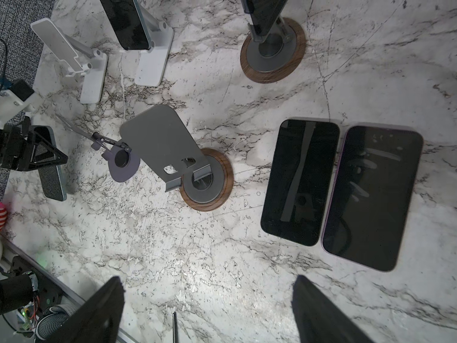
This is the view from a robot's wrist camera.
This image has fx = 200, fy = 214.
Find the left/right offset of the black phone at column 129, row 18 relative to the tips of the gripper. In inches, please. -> left by 5.0 inches
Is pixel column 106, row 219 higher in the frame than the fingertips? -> yes
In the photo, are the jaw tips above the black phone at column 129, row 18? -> no
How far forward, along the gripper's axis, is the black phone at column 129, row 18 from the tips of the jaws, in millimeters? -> roughly 331 millimeters
